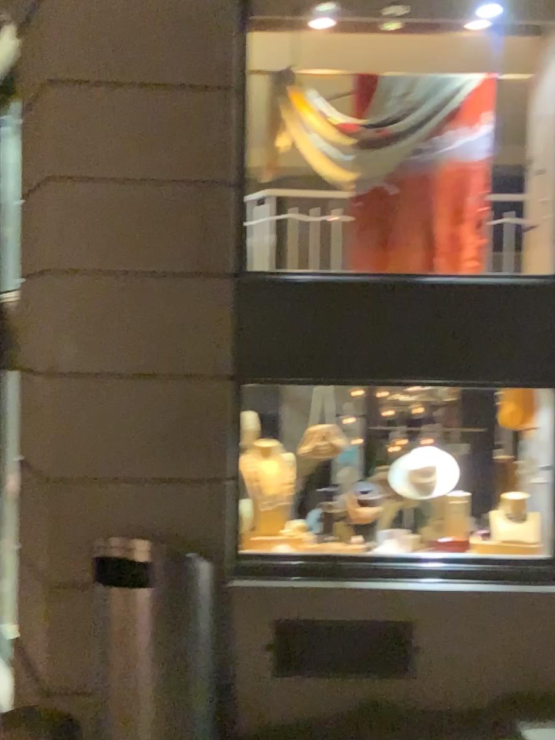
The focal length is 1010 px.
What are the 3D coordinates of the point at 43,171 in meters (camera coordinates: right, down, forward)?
(-1.04, -0.88, 4.44)

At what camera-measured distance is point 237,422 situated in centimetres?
470

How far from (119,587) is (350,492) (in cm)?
140

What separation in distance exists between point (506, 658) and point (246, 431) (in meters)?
1.59

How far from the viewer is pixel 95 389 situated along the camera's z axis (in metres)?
4.47

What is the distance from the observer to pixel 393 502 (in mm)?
4961

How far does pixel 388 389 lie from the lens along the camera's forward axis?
4.74m

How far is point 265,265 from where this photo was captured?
15.4 feet

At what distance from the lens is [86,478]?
4.48 m

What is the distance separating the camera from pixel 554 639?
15.3ft

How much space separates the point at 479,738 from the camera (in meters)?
4.39

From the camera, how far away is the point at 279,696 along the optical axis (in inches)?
181

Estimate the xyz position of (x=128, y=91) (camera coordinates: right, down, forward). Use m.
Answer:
(-0.66, -1.24, 4.44)

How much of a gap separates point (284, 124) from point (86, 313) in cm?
136

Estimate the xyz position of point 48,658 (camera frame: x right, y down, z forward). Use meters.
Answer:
(-1.06, 1.34, 4.62)

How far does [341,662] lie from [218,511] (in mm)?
898
